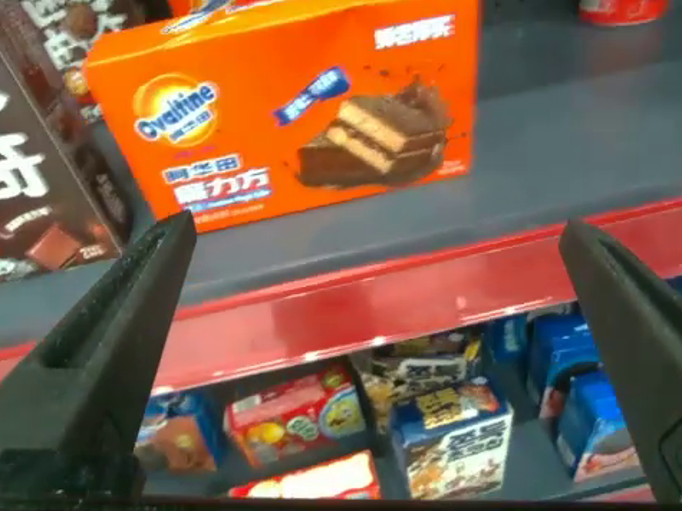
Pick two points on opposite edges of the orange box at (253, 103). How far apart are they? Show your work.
Real span ≈ 17.3 cm
Edges: (116, 134), (476, 55)
Apparent span = √((476 − 116)² + (134 − 55)²) = 369 px
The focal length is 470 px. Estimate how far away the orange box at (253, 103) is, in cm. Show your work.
Depth = focal length × real span ÷ apparent span = 470 × 17.3 ÷ 369 = 22.0 cm
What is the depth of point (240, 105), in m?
0.220
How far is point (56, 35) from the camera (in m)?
0.360
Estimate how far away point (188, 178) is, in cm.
24.0
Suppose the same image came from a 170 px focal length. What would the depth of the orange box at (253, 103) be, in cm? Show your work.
Depth = focal length × real span ÷ apparent span = 170 × 17.3 ÷ 369 = 8.0 cm
